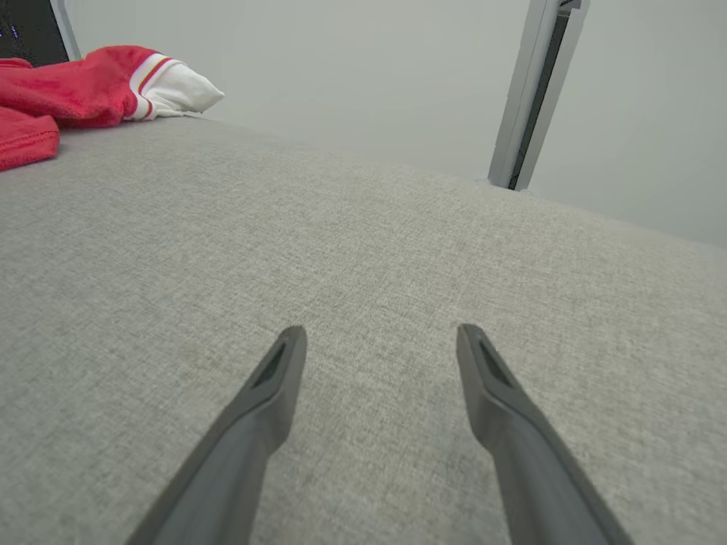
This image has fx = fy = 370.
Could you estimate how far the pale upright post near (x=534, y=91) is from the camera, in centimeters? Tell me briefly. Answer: Along the camera's viewing axis, the pale upright post near (x=534, y=91) is 53.2 cm out.
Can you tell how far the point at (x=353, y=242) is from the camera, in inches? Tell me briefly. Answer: The camera is separated from the point at (x=353, y=242) by 7.2 in.
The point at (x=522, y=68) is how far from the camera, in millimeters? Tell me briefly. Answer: The range from the camera to the point at (x=522, y=68) is 519 mm.
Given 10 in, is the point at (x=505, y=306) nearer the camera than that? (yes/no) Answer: Yes.
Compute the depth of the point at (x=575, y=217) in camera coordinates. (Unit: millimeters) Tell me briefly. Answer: The point at (x=575, y=217) lies at roughly 230 mm from the camera.
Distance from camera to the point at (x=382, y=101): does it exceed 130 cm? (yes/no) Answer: No.
